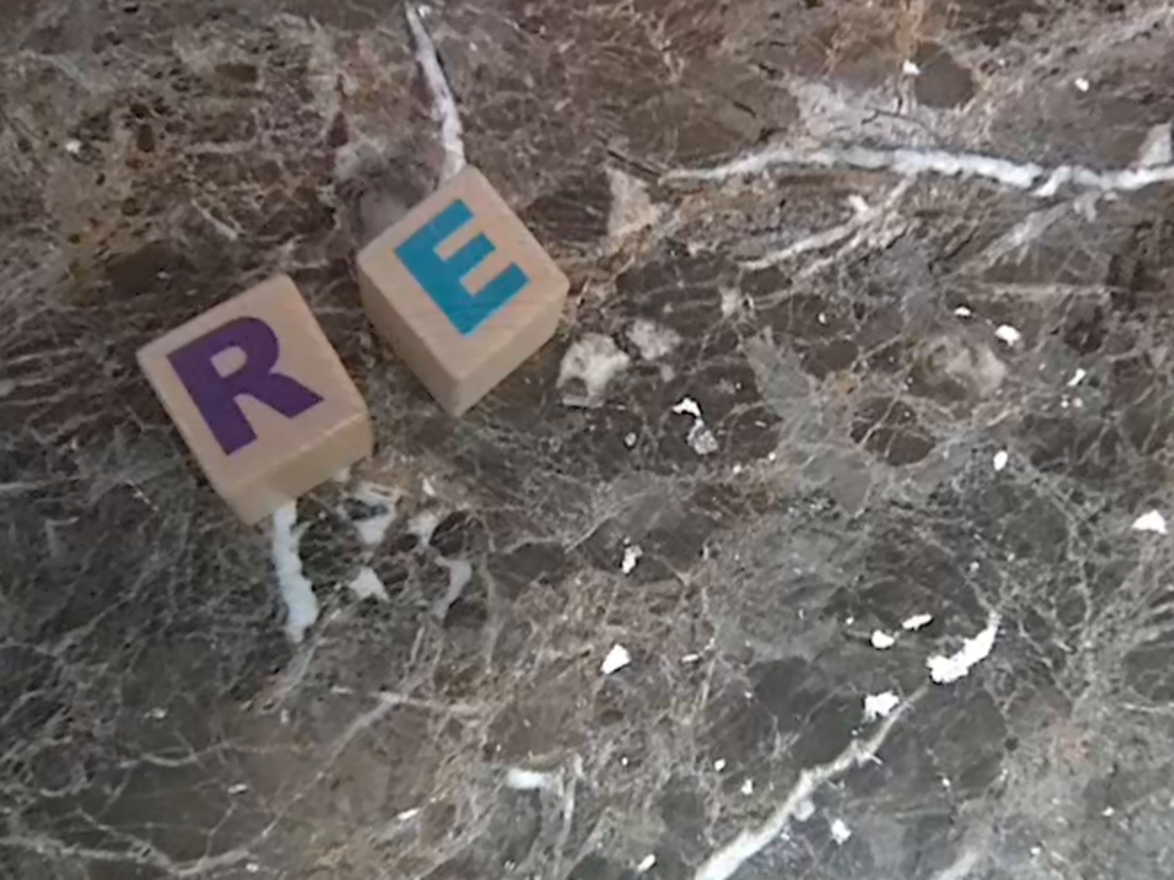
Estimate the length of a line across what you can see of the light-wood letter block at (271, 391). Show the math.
Actual span ≈ 2.9 cm
Edges: (189, 442), (335, 354)
Apparent span = √((335 − 189)² + (442 − 354)²) = 170 px
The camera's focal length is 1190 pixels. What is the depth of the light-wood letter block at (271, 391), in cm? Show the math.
Depth = focal length × actual span / apparent span = 1190 × 2.9 / 170 = 20.3 cm
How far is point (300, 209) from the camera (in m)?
0.248
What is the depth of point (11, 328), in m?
0.231
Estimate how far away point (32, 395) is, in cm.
23.0
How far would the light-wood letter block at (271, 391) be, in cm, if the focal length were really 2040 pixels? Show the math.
Depth = focal length × actual span / apparent span = 2040 × 2.9 / 170 = 34.8 cm
